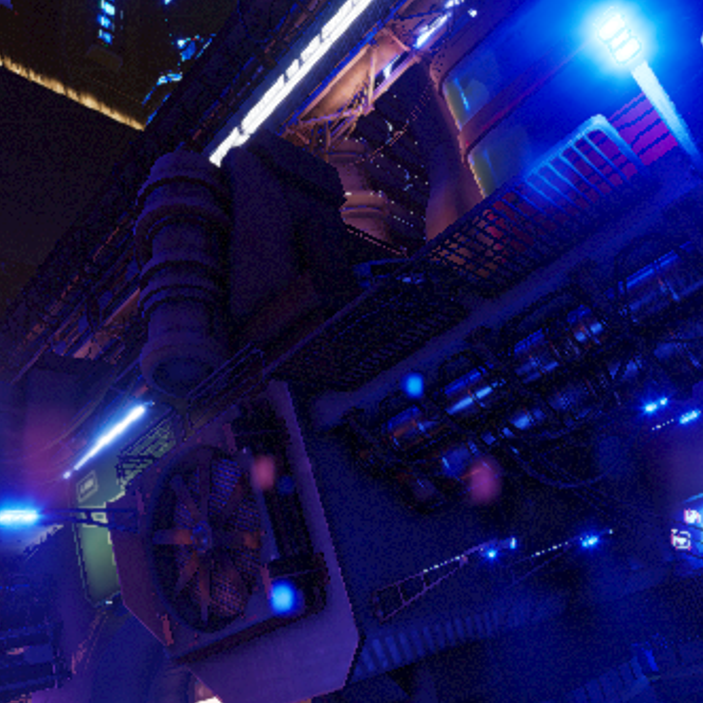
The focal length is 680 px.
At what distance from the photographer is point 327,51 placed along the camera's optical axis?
1707 inches

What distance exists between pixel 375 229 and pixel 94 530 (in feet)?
98.0

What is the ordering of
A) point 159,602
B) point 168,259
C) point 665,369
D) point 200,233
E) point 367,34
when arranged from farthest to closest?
1. point 367,34
2. point 200,233
3. point 168,259
4. point 159,602
5. point 665,369

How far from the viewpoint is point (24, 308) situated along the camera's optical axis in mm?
63318

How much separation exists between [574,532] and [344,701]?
11.5 meters

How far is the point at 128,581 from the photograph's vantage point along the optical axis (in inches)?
644

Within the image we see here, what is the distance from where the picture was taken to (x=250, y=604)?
1199 centimetres

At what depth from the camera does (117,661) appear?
1034 inches

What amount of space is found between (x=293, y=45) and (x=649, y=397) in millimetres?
39973

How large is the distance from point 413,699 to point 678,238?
1022 cm

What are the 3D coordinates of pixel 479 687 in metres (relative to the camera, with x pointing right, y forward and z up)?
(2.95, 14.35, -7.70)

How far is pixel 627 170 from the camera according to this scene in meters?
31.7

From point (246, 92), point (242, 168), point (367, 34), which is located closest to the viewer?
point (242, 168)

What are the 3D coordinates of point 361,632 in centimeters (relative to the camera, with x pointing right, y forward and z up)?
(18, 1151, -509)

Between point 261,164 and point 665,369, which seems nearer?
point 665,369

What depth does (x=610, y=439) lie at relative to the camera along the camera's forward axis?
89.6 feet

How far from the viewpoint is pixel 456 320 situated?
11.9 meters

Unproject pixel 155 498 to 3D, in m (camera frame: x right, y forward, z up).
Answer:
(-4.31, 14.63, -3.31)

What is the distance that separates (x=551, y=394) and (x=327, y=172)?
19599 mm

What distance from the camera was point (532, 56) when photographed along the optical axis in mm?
36635

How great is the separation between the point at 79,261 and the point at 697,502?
4839 centimetres

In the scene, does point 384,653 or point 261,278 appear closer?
point 384,653

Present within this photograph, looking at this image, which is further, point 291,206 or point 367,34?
point 367,34
